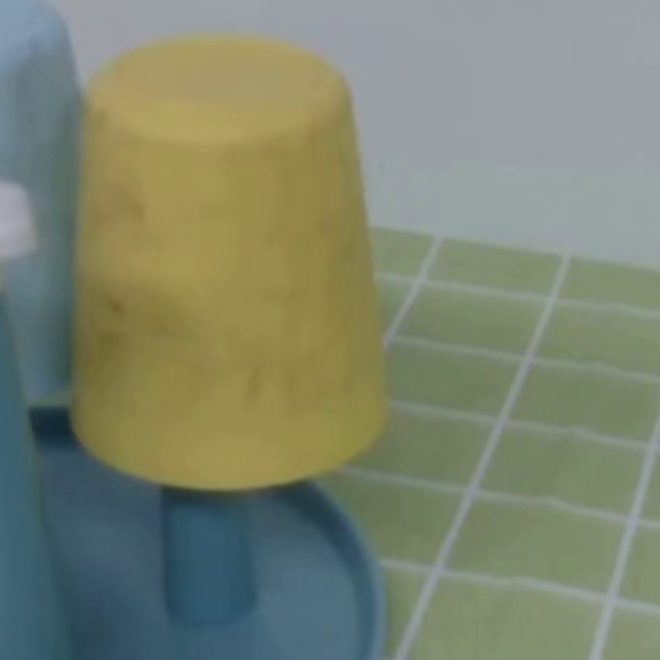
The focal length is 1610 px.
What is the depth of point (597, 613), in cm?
45.7
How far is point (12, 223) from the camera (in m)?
0.309
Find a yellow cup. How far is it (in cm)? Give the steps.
Position in the image: (228, 300)
Edges: (229, 38), (229, 487)
Size in pixels = 487 - 38 = 449 px
Real size: about 10.5 cm
Depth = focal length * real size / size in pixels = 1610 * 10.5 / 449 = 37.7 cm
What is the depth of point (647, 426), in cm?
53.4
